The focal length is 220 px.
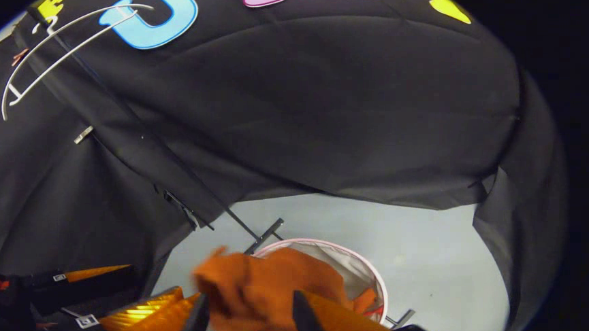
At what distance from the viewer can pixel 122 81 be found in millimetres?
560

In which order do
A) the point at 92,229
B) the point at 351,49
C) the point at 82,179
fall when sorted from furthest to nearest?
the point at 92,229, the point at 82,179, the point at 351,49

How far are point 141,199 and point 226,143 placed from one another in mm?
629

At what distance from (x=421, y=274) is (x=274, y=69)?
116.0 cm

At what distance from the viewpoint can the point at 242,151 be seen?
0.900 meters

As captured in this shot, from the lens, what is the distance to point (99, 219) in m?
0.785

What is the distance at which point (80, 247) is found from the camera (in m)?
0.716

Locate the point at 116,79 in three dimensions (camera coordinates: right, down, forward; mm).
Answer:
(-606, -406, 544)

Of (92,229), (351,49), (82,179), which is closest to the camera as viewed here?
(351,49)

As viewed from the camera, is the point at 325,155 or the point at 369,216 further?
the point at 369,216

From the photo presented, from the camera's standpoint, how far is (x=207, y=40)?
472mm

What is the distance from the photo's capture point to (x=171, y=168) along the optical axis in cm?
97.9

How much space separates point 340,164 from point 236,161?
476mm

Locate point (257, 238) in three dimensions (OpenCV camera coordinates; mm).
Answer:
(-188, 431, 1070)

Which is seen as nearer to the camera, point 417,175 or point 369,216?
point 417,175

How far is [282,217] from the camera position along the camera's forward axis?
4.198ft

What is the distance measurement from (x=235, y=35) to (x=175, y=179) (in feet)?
2.910

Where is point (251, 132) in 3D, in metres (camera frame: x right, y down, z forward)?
(-0.155, -0.141, 0.798)

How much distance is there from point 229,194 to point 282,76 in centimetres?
91.2

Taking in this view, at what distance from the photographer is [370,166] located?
0.879m

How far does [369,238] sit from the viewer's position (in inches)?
41.46

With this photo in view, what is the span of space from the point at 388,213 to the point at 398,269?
0.355 metres

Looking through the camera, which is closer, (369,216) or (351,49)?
(351,49)
